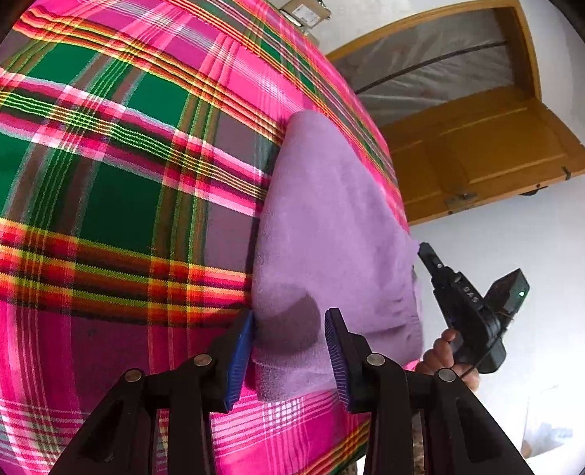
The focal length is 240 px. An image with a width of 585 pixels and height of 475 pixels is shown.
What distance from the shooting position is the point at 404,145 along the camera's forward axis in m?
1.512

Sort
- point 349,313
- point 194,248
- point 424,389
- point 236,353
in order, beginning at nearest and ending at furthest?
point 424,389 → point 236,353 → point 194,248 → point 349,313

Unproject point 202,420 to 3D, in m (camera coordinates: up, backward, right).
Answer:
(-0.050, -0.048, -0.025)

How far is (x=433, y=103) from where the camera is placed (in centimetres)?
149.1

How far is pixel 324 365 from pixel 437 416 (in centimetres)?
10.0

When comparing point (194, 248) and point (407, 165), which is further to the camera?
point (407, 165)

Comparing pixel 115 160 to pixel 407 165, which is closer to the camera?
pixel 115 160

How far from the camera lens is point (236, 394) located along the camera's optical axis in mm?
73

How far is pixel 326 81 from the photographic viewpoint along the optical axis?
1.297ft

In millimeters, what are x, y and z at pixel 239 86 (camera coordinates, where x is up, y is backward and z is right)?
(133, -176, -46)

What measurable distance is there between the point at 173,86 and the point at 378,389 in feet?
0.637

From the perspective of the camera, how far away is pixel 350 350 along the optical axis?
8.5cm

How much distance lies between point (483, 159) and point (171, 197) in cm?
154.7

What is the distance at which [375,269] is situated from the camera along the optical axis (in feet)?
0.746

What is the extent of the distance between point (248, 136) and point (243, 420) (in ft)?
0.621

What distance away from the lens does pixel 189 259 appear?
10.9 cm

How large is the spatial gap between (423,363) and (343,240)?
0.192 metres

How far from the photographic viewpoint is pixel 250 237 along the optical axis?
145mm

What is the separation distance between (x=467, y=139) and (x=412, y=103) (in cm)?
61.8

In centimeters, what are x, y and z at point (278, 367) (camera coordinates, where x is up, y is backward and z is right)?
(-7.2, -11.8, -0.8)

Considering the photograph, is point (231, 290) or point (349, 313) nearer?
point (231, 290)

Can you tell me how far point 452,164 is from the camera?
115.6cm

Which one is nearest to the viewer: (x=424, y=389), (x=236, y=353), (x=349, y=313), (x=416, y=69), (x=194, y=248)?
(x=424, y=389)
